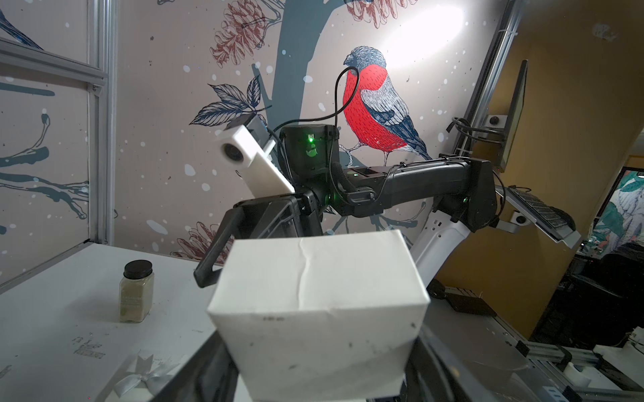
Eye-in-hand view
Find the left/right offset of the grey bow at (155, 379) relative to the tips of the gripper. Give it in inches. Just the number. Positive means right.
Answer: -9.4
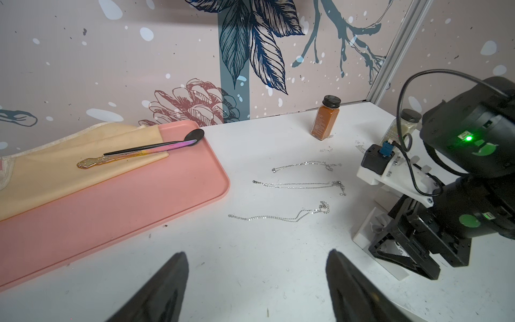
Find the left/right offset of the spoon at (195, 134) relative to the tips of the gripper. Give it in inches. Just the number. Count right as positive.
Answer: -5.8
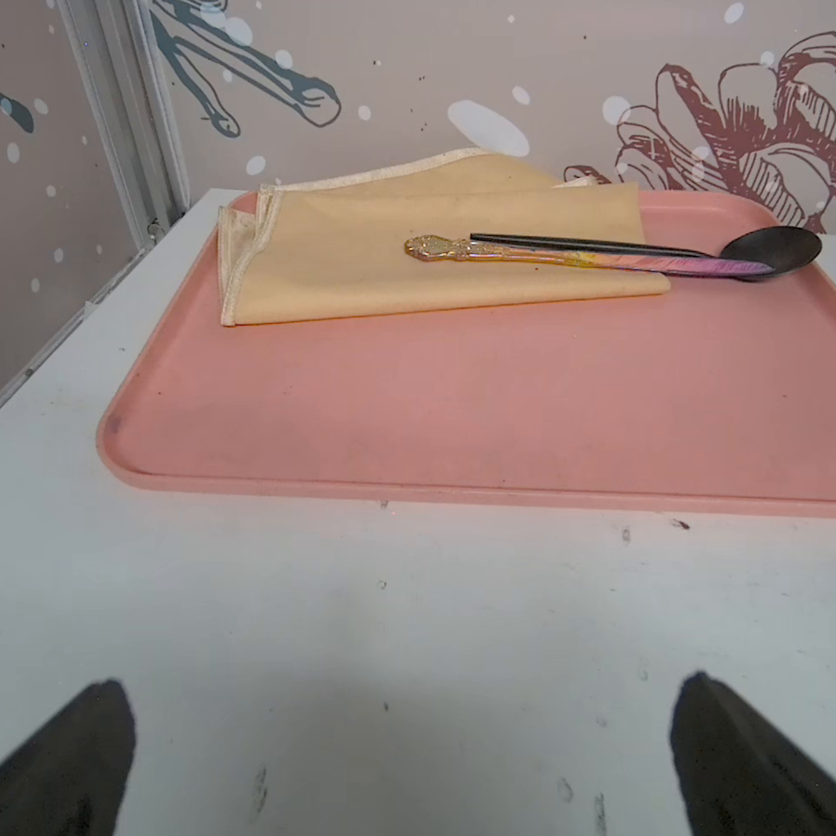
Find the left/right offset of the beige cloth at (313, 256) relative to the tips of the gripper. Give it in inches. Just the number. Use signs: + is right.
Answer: -2.1
